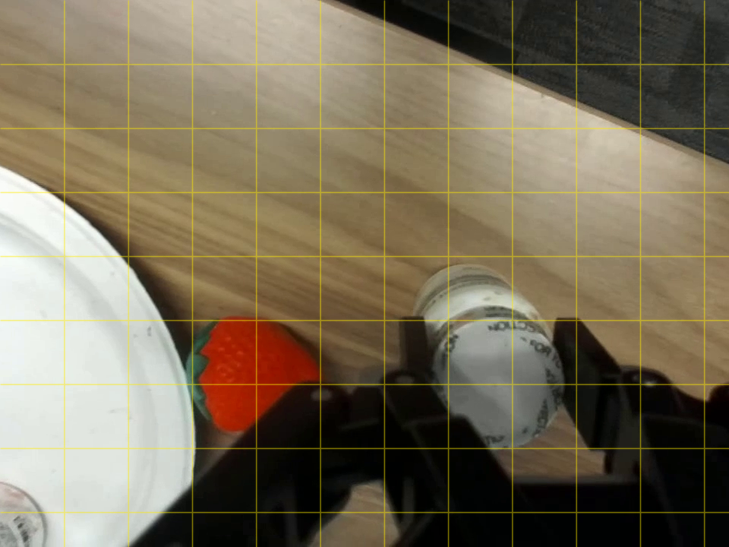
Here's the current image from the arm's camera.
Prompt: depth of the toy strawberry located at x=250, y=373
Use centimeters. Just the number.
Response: 20.1

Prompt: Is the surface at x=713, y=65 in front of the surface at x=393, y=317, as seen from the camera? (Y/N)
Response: N

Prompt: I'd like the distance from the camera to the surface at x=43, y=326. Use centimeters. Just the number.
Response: 24.2

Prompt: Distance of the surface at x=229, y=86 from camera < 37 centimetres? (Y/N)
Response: Y

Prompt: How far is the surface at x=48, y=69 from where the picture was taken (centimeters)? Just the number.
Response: 22.8

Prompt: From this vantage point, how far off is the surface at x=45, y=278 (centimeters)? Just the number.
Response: 23.7

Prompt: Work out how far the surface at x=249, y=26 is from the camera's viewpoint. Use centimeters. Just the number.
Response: 22.3

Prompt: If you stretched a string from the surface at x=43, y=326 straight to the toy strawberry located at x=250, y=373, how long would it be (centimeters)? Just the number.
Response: 10.4

